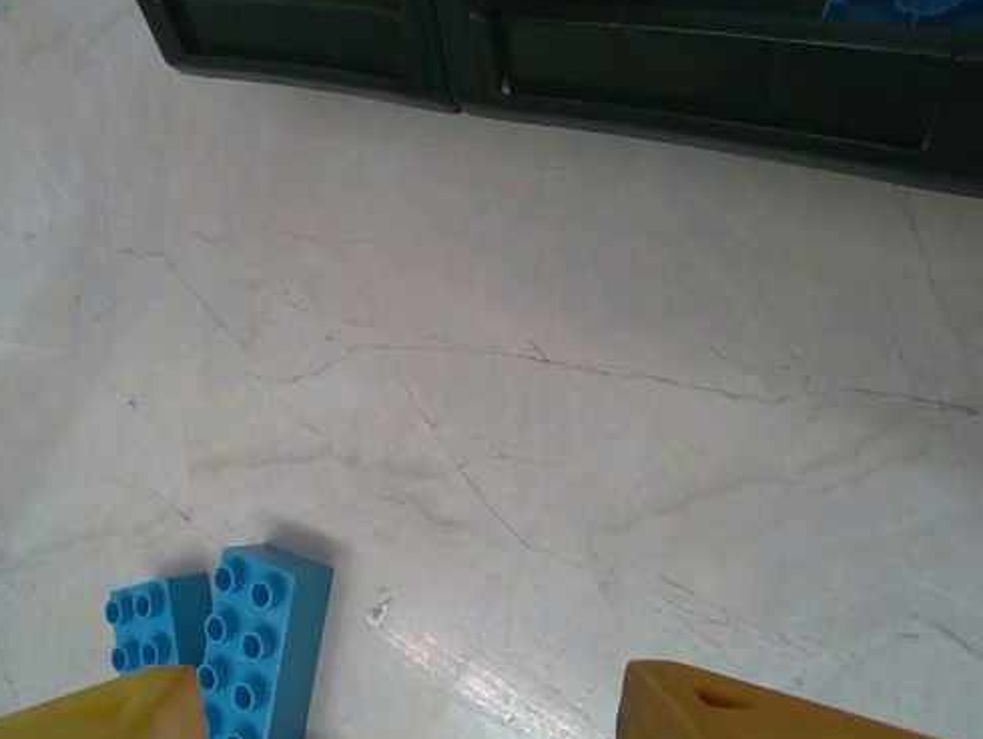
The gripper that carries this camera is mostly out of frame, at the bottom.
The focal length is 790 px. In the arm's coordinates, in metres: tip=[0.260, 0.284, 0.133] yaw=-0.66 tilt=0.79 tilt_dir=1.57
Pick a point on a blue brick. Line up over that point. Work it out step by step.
Blue brick: pixel (157, 617)
Where the gripper would land: (666, 607)
Error right in the image ≈ -0.166 m
Error up in the image ≈ -0.010 m
Image right, in the arm's axes = (cos(yaw), sin(yaw)) = (cos(-0.66), sin(-0.66)) = (0.790, -0.613)
Image up, in the arm's axes = (-sin(yaw), cos(yaw)) = (0.613, 0.790)
Move = error right × image right + error up × image up = -0.166 × (0.790, -0.613) + (-0.010) × (0.613, 0.790) = (-0.137, 0.094) m
Target = tip + move = (0.260, 0.284) + (-0.137, 0.094) = (0.123, 0.378) m
Distance to move = √((-0.137)² + 0.094²) = 0.166 m
Lined up already (within 0.02 m)? 0.166 ≥ 0.02, so no
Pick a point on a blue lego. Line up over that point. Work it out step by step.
Blue lego: pixel (265, 627)
Where the gripper would land: (666, 607)
Error right in the image ≈ -0.116 m
Error up in the image ≈ -0.010 m
Image right, in the arm's axes = (cos(yaw), sin(yaw)) = (cos(-0.66), sin(-0.66)) = (0.790, -0.613)
Image up, in the arm's axes = (-sin(yaw), cos(yaw)) = (0.613, 0.790)
Move = error right × image right + error up × image up = -0.116 × (0.790, -0.613) + (-0.010) × (0.613, 0.790) = (-0.098, 0.063) m
Target = tip + move = (0.260, 0.284) + (-0.098, 0.063) = (0.162, 0.347) m
Distance to move = √((-0.098)² + 0.063²) = 0.117 m
Lined up already (within 0.02 m)? 0.117 ≥ 0.02, so no
